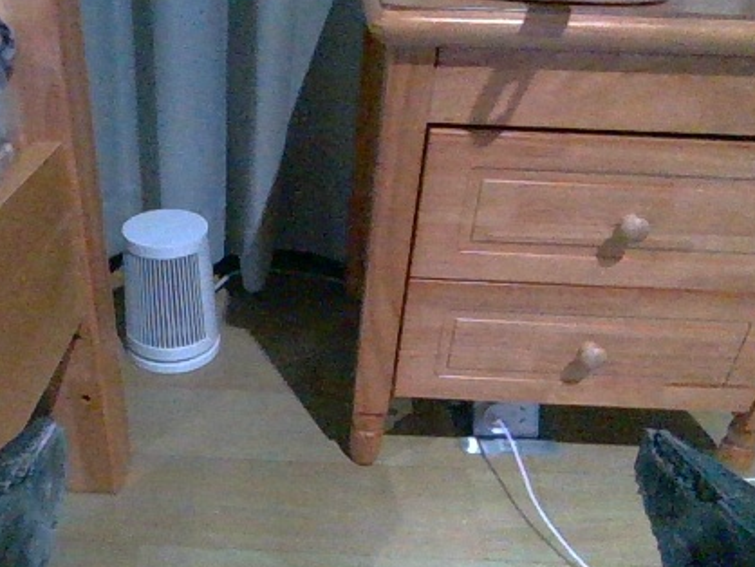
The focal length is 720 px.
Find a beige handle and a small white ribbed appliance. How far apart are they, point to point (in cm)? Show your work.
Beige handle: at (634, 226), depth ≈ 64.8 cm
Small white ribbed appliance: at (172, 325), depth ≈ 97.2 cm
Gap in the image plane ≈ 47.9 cm
Depth gap = 97.2 - 64.8 = 32.4 cm
Distance = √(gap in the image plane² + depth gap²) = √(47.9² + 32.4²) = 57.8 cm
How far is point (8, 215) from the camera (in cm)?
47.4
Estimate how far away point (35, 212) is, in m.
0.517
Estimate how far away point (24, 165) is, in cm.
52.5
